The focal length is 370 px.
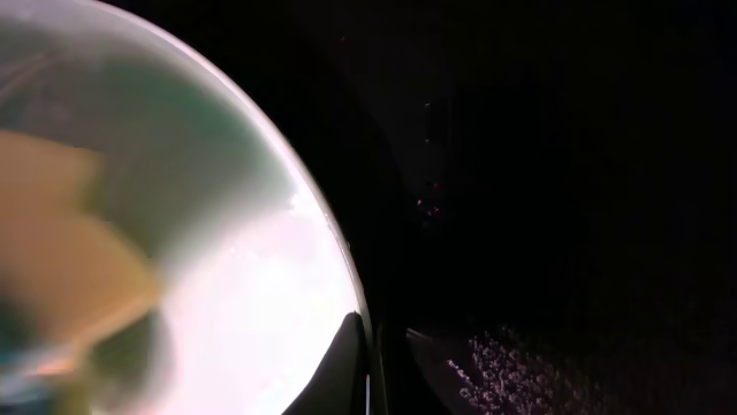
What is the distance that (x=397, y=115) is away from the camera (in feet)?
0.312

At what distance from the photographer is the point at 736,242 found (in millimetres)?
81

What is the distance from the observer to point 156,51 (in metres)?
0.110

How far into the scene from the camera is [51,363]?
14.2cm

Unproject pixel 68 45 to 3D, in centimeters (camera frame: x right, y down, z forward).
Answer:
(-9.3, -5.0, 11.6)

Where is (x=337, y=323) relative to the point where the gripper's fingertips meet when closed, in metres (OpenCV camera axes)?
(-0.008, -0.001, 0.015)

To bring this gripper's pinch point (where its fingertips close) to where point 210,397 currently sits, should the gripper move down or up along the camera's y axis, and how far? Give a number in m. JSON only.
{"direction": "down", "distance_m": 0.032}

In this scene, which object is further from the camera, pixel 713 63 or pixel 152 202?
pixel 152 202

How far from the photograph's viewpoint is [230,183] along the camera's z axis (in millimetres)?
114

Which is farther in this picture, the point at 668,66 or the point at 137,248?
the point at 137,248

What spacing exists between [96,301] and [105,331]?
0.012 meters

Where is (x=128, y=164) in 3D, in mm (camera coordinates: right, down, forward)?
(-77, -14, 120)

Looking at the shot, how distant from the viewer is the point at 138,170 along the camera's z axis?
4.72 inches

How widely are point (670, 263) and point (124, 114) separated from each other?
0.156 m

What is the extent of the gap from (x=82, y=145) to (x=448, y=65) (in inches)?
4.72

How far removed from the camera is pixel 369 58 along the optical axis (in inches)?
3.70

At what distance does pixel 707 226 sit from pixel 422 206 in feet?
0.208

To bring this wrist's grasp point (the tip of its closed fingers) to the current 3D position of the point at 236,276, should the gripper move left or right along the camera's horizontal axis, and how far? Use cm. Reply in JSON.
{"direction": "left", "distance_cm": 4.1}

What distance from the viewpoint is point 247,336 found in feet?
0.399

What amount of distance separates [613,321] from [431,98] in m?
0.071

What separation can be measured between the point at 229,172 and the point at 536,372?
0.339 ft

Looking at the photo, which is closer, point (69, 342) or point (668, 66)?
point (668, 66)

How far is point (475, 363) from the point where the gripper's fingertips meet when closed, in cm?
3.3

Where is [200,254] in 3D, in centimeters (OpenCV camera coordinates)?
(-5.3, 1.6, 12.1)

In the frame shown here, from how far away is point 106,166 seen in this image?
12.2cm
